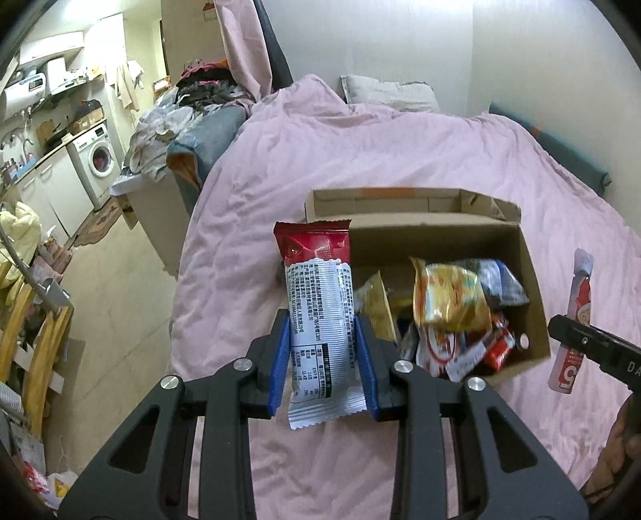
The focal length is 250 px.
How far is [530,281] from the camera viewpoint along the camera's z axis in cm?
22.9

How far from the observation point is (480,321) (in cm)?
21.9

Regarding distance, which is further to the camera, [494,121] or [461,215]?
[494,121]

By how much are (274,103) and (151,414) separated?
81.1 centimetres

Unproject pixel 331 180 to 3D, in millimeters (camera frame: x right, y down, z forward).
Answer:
(22, -181, 563)

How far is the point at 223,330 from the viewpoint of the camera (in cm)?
32.1

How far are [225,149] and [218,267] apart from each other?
27.9 centimetres

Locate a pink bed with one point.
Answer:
(401, 152)

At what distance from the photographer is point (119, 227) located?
1393 millimetres

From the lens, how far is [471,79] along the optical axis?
1196mm

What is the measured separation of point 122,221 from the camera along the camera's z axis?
1.441 metres

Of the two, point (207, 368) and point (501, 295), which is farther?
point (207, 368)

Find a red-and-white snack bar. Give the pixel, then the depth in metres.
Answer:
(319, 316), 0.110 metres

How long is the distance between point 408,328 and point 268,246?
269 millimetres

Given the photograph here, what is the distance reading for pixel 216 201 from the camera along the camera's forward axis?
0.406 metres

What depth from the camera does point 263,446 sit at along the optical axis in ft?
0.695

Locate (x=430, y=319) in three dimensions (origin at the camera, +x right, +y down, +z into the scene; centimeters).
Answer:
(10.1, 5.8, 21.1)

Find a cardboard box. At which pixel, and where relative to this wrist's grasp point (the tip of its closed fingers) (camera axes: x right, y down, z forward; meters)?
(533, 288), offset (0.265, 0.005, 0.093)

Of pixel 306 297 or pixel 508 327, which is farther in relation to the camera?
pixel 508 327

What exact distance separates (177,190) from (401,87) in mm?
1433
